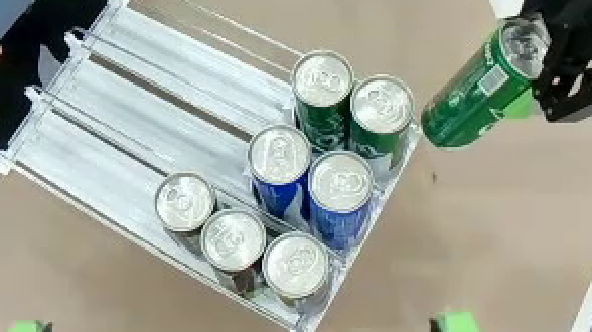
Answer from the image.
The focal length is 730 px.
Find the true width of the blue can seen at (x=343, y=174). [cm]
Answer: 4.7 centimeters or so.
